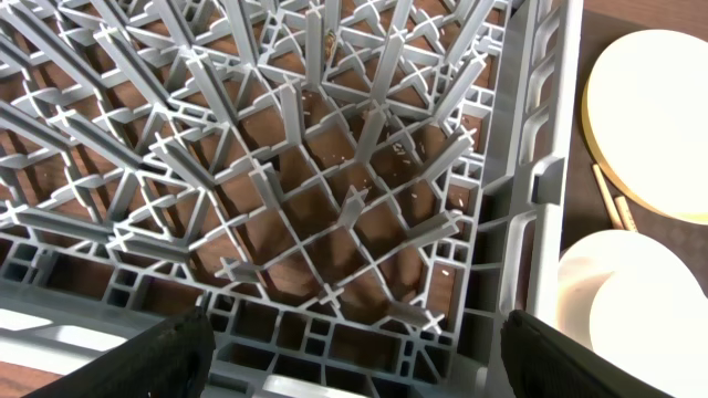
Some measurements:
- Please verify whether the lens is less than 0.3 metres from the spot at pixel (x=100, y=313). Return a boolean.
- True
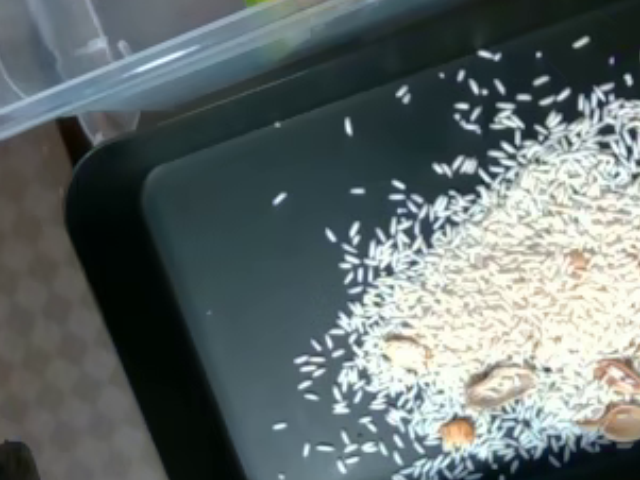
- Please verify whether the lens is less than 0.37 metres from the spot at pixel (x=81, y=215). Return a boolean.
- True
